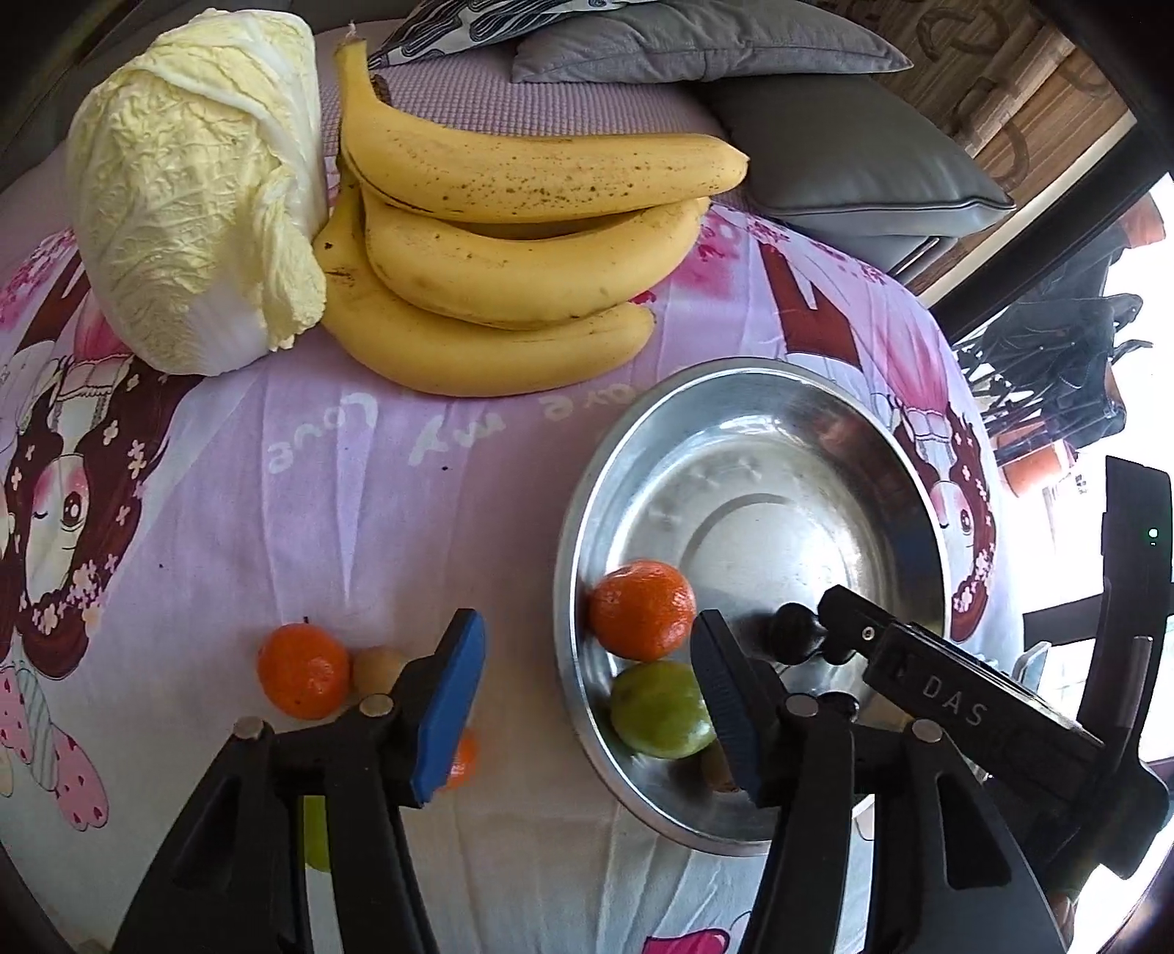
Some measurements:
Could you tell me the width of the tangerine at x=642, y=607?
~4 centimeters
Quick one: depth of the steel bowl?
~22 centimeters
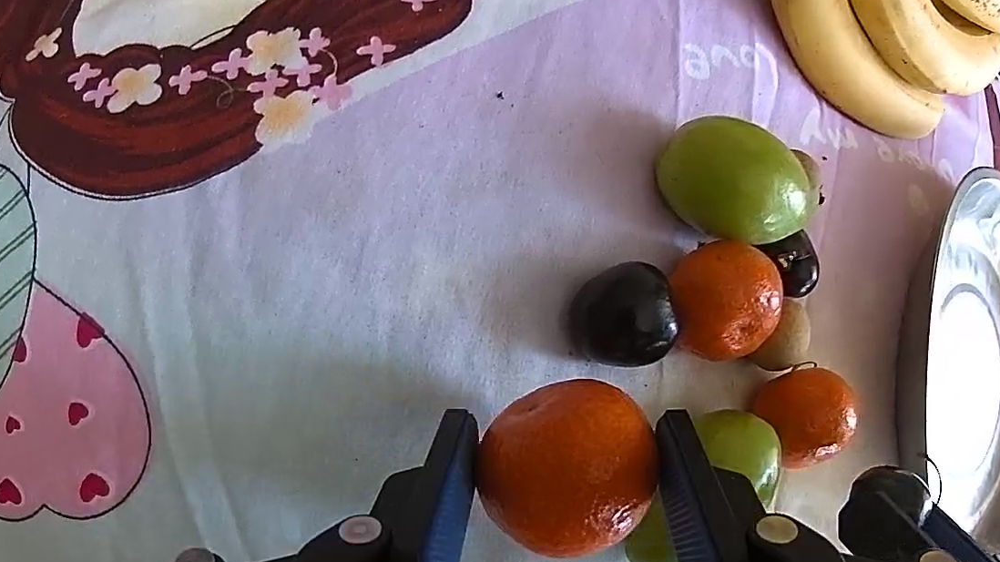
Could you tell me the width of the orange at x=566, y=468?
~4 centimeters
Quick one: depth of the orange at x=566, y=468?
~10 centimeters
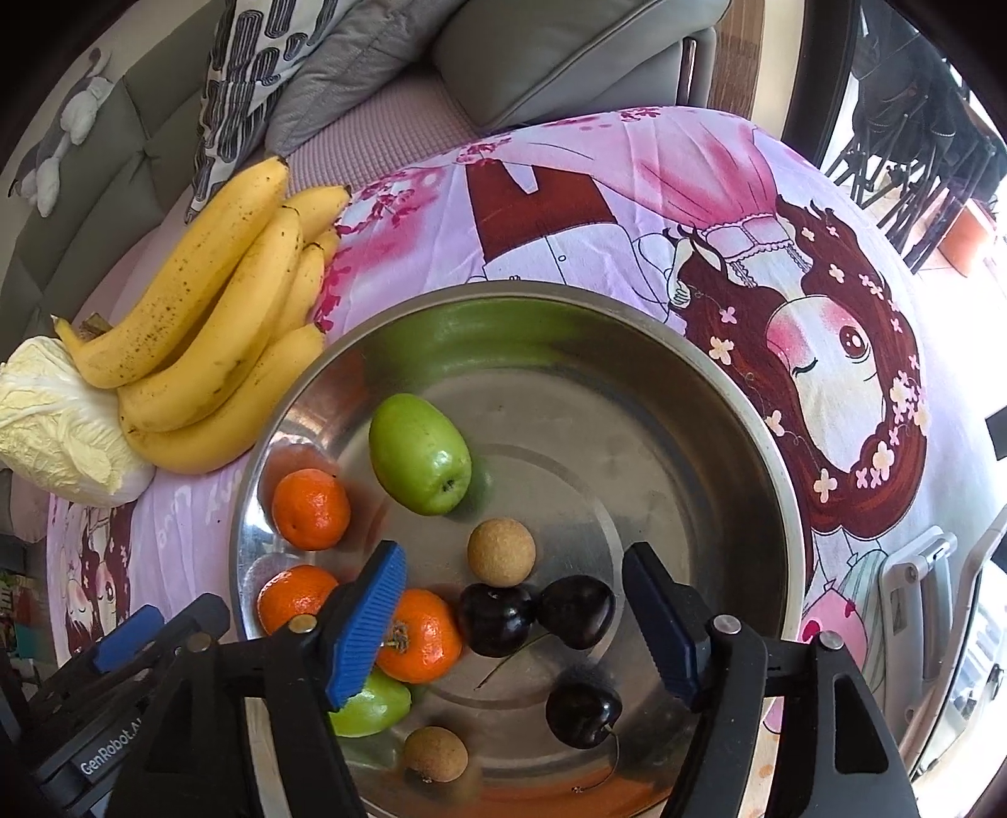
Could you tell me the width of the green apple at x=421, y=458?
~5 centimeters
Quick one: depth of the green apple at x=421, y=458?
~14 centimeters
